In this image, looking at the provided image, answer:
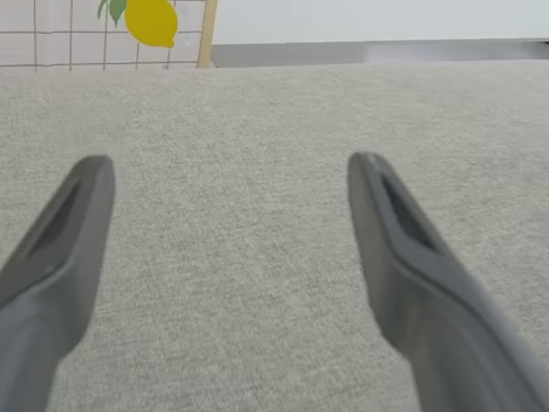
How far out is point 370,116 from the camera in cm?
33.7

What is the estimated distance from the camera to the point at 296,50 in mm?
1164

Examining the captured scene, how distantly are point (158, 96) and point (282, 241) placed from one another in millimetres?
125

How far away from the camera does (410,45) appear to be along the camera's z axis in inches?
51.01

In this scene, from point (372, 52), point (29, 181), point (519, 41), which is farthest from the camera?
point (519, 41)

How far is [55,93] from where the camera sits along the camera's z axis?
0.291m

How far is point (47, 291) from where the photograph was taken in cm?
7.8

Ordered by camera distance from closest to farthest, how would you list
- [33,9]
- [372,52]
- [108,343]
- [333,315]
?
[108,343]
[333,315]
[33,9]
[372,52]

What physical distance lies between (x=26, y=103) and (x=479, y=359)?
0.851ft

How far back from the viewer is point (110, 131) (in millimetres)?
269

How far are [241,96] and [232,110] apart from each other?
2.4cm

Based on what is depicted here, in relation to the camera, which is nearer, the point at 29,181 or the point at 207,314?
the point at 207,314

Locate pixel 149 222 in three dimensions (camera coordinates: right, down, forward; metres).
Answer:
(-0.047, 0.006, 0.222)

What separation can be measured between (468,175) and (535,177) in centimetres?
3.8

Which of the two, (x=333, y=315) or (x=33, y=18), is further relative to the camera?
(x=33, y=18)

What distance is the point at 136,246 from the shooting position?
0.209m

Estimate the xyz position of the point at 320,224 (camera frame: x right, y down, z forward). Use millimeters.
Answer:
(17, 7, 243)

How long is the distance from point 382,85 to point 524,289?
7.18 inches

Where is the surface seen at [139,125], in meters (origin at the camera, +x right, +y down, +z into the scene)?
(-0.065, -0.039, 0.278)

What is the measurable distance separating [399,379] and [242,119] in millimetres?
159

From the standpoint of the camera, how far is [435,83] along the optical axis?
0.405 meters

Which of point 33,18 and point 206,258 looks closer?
point 206,258

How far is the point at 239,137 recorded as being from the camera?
0.288 m
